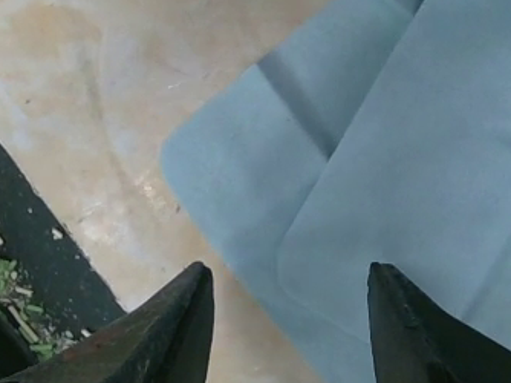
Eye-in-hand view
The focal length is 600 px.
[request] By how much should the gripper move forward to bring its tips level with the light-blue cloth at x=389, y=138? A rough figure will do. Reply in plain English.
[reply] About 3 cm, forward only.
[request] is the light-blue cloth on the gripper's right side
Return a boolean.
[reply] true
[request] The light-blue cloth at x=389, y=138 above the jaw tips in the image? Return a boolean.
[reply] True.
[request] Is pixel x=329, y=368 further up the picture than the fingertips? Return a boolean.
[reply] False.
